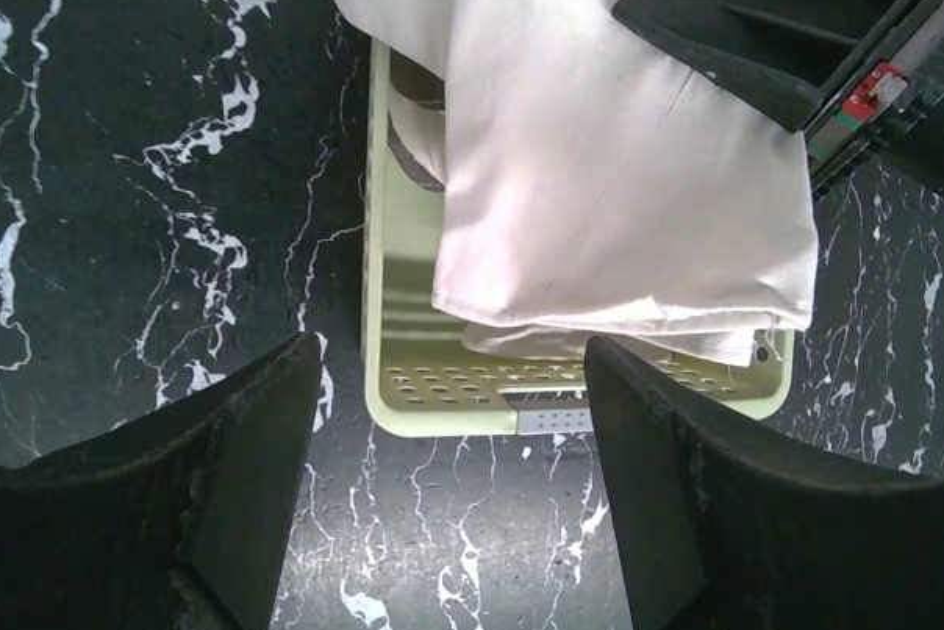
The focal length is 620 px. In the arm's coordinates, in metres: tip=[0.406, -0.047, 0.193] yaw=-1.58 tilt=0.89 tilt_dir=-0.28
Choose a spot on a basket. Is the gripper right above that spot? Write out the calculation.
Basket: at (430, 386)
Going straight down, the gripper lands at: (374, 310)
Error right in the picture ≈ 0.030 m
Error up in the picture ≈ -0.038 m
Picture right, in the arm's axes = (cos(yaw), sin(yaw)) = (cos(-1.58), sin(-1.58)) = (-0.009, -1.000)
Picture up, in the arm's axes = (-sin(yaw), cos(yaw)) = (1.000, -0.009)
Move = error right × picture right + error up × picture up = 0.030 × (-0.009, -1.000) + (-0.038) × (1.000, -0.009) = (-0.038, -0.030) m
Goal = tip + move = (0.406, -0.047) + (-0.038, -0.030) = (0.368, -0.077) m
Length of the move = √((-0.038)² + (-0.030)²) = 0.048 m
Lined up (within 0.02 m)? 0.048 ≥ 0.02, so no
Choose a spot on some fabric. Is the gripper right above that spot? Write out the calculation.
Fabric: at (625, 202)
Going straight down, the gripper lands at: (374, 310)
Error right in the picture ≈ 0.075 m
Error up in the picture ≈ 0.041 m
Picture right, in the arm's axes = (cos(yaw), sin(yaw)) = (cos(-1.58), sin(-1.58)) = (-0.009, -1.000)
Picture up, in the arm's axes = (-sin(yaw), cos(yaw)) = (1.000, -0.009)
Move = error right × picture right + error up × picture up = 0.075 × (-0.009, -1.000) + 0.041 × (1.000, -0.009) = (0.040, -0.075) m
Goal = tip + move = (0.406, -0.047) + (0.040, -0.075) = (0.446, -0.122) m
Length of the move = √(0.040² + (-0.075)²) = 0.085 m
Lined up (within 0.02 m)? 0.085 ≥ 0.02, so no
